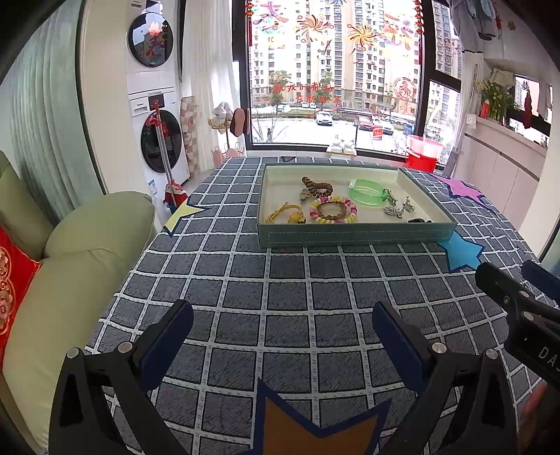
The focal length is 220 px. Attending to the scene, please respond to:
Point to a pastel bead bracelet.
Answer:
(333,209)

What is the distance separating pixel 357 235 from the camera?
254 mm

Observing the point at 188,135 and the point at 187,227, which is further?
the point at 188,135

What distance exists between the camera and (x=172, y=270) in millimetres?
235

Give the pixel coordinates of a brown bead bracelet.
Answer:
[317,186]

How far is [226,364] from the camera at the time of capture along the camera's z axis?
0.152 m

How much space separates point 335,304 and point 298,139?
1.996 meters

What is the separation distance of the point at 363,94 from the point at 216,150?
4.661 feet

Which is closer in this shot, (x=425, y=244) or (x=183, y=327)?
(x=183, y=327)

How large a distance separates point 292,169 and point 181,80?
5.885 feet

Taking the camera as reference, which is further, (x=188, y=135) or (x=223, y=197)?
(x=188, y=135)

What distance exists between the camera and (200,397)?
12.7cm

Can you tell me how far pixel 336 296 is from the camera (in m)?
0.207

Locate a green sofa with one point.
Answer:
(70, 259)

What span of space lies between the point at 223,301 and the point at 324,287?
0.104m

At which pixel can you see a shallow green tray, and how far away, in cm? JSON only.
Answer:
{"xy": [354, 236], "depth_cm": 25.6}

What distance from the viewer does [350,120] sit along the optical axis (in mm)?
1732

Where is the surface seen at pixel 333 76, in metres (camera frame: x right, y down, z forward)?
(0.457, -1.457, 1.497)

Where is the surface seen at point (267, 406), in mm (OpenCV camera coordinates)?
(-11, 124, 125)

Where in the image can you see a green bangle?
(368, 192)

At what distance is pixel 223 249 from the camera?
0.867ft

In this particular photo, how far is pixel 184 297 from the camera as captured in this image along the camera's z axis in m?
0.205
